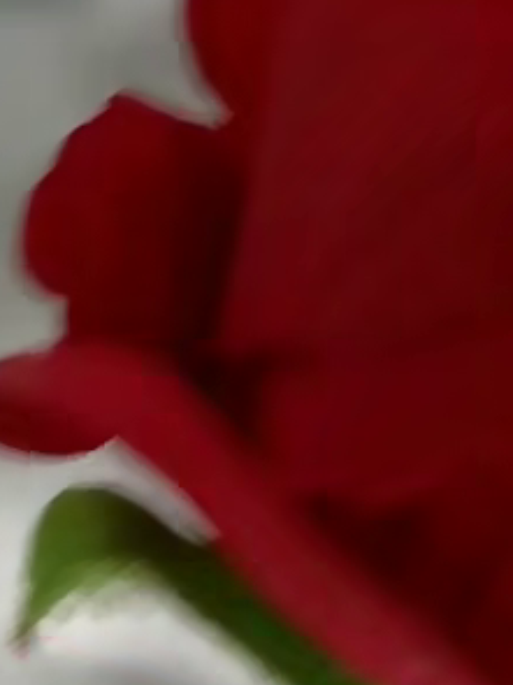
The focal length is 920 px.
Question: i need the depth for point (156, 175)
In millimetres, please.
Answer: 71 millimetres

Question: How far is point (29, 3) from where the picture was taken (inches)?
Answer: 3.7 inches

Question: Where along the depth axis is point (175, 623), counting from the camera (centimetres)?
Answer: 12.5 centimetres

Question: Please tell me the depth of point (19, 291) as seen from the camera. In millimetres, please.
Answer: 108 millimetres

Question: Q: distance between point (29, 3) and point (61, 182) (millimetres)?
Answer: 37 millimetres

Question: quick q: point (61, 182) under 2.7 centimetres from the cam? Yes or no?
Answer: No

